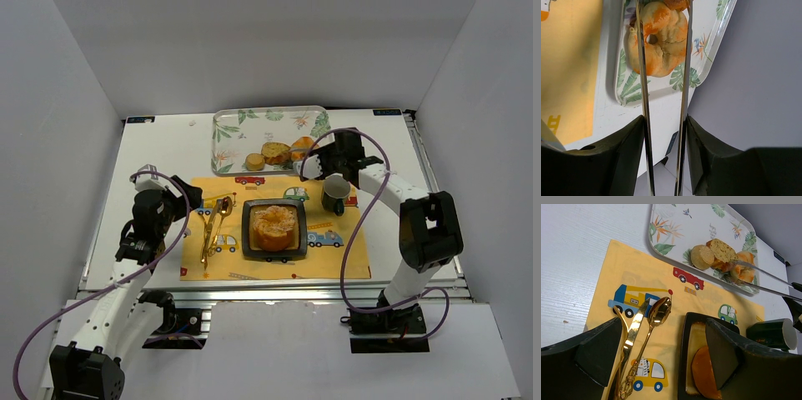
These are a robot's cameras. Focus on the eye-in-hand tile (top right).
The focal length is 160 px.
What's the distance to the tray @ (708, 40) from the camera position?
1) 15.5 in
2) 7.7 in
1)
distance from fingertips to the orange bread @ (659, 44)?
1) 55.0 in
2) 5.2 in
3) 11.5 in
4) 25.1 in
2)
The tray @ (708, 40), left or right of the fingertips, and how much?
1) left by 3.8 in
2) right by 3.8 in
2)
